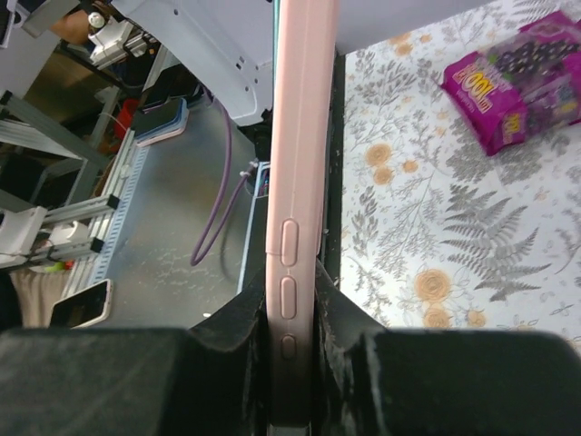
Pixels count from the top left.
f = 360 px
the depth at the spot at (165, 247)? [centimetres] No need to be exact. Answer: 66 centimetres.
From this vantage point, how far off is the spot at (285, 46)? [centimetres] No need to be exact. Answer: 7 centimetres.
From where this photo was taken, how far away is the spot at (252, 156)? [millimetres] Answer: 662 millimetres.
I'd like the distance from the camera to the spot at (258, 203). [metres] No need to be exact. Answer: 0.60 metres.
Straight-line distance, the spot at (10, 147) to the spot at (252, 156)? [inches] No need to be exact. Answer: 95 inches.
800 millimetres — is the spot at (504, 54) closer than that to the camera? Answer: Yes.
